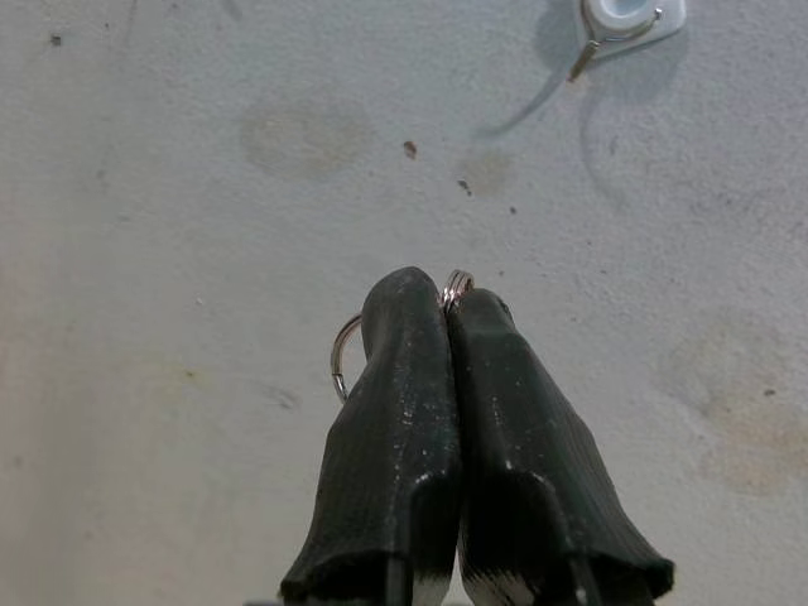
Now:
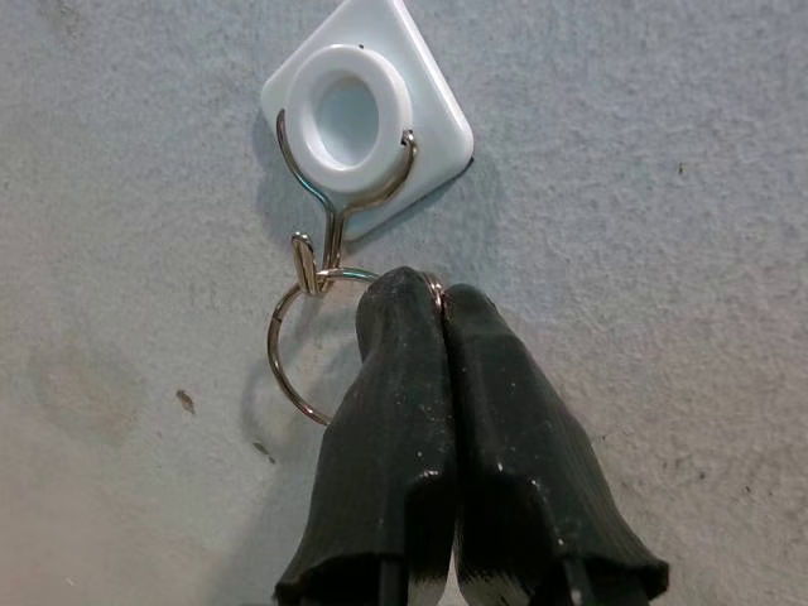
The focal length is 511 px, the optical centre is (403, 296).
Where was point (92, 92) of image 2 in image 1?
out of view
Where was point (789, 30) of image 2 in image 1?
out of view
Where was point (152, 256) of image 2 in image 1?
[433, 45]
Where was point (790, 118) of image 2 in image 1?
out of view
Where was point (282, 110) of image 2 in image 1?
out of view
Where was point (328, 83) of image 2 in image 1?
out of view
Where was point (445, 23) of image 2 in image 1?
out of view
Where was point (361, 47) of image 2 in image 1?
out of view
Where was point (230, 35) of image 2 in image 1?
out of view
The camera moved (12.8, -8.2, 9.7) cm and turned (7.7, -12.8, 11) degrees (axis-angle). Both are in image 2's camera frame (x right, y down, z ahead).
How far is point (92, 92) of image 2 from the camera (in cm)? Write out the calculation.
Same point in image 1: out of view, so can't triangulate
Depth ≈ 15.0 cm
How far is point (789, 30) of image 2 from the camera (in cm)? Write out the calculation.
Same point in image 1: out of view, so can't triangulate
Depth ≈ 7.8 cm
